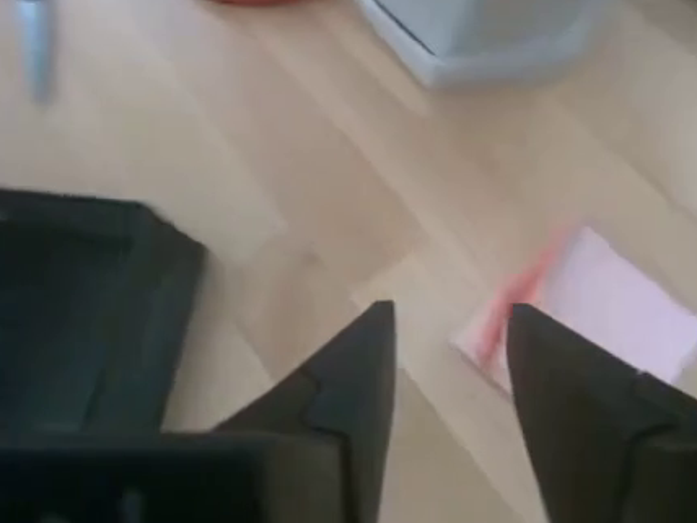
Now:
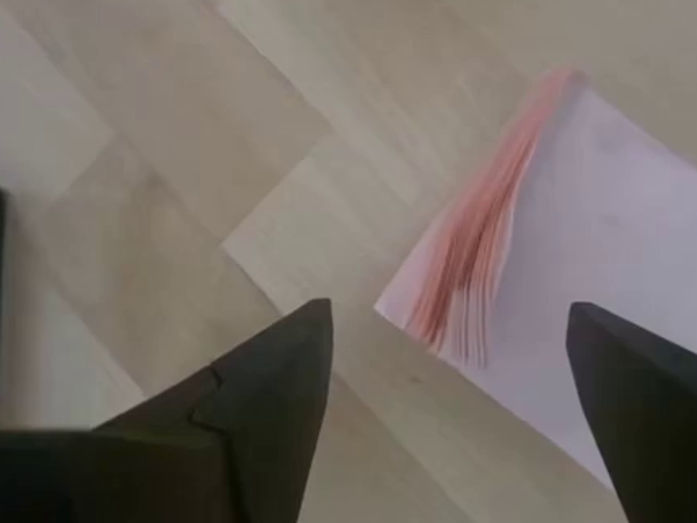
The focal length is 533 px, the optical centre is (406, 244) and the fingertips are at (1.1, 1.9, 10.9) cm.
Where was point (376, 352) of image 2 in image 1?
[449, 375]
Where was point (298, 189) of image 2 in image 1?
[406, 270]
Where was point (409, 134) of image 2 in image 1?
[479, 247]
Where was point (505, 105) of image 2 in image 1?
[540, 234]
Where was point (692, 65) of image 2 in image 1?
[649, 225]
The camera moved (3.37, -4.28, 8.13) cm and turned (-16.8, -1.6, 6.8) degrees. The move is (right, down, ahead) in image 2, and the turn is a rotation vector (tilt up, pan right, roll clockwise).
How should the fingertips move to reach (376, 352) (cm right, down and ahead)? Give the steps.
In image 1: (449, 375)
Lens distortion: small
Without the rotation = (449, 375) rotated by (16.8, 1.6, -6.8) degrees = (468, 210)
Parallax in y = 210 - 352 = -142 px
Pixels from centre = 210 - 244 = -34 px
Depth = (focal length * move down - pixels from centre * move ahead) / parallax = (533 * (-4.28) - (-34) * 8.13) / (-142) = (-2281.24 - (-276.42)) / (-142) = -2004.82 / (-142) = 14.1 cm
Right of the camera = (x - centre x) * depth / focal length = (376 - 406) * 14.1 / 533 = -0.8 cm
Down from the camera = (y - centre y) * depth / focal length = (352 - 244) * 14.1 / 533 = 2.9 cm
From the fingertips = (right, down, depth) - fingertips = (-0.8, 2.9, 14.1) - (1.1, 1.9, 10.9) = (-1.9, 1.0, 3.2) cm
Between the fingers? no
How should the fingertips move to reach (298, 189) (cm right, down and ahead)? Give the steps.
In image 1: (406, 270)
Lens distortion: small
Without the rotation = (406, 270) rotated by (16.8, 1.6, -6.8) degrees = (415, 110)
Parallax in x = 415 - 298 = 117 px
Pixels from centre = 415 - 406 = 9 px
Depth = (focal length * move right - pixels from centre * move ahead) / parallax = (533 * 3.37 - 9 * 8.13) / 117 = (1796.21 - 73.17) / 117 = 1723.04 / 117 = 14.7 cm
Right of the camera = (x - centre x) * depth / focal length = (298 - 406) * 14.7 / 533 = -3.0 cm
Down from the camera = (y - centre y) * depth / focal length = (189 - 244) * 14.7 / 533 = -1.5 cm
From the fingertips = (right, down, depth) - fingertips = (-3.0, -1.5, 14.7) - (1.1, 1.9, 10.9) = (-4.1, -3.4, 3.8) cm
Between the fingers? no
